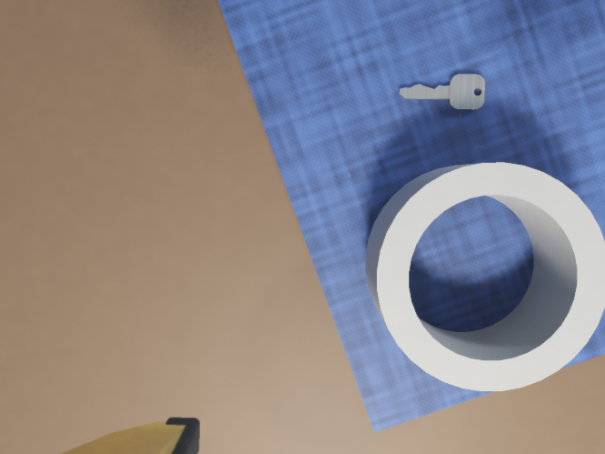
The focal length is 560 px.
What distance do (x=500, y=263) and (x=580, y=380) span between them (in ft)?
0.259

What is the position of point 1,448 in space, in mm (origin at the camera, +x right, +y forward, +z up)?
(-170, 312, -124)

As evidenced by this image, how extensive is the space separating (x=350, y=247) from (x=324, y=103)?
78mm

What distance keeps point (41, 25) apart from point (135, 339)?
0.175 m

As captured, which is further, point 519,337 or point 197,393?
point 197,393

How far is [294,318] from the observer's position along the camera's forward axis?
30.5cm

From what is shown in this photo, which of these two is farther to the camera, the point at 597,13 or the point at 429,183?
the point at 597,13

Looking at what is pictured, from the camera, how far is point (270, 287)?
0.995 ft

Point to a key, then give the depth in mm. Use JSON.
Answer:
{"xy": [452, 92], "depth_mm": 289}

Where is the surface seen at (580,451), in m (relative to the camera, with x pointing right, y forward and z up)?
(0.154, 0.310, -0.124)

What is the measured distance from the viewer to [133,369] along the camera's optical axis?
0.308m

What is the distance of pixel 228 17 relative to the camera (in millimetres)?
290

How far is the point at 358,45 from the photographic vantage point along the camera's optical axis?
291 mm

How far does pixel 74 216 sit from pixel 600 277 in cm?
26.4

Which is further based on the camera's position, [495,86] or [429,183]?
[495,86]

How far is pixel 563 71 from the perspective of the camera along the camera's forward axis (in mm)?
292

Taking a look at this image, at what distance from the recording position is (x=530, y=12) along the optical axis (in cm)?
28.9

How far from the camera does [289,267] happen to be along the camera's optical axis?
0.991ft
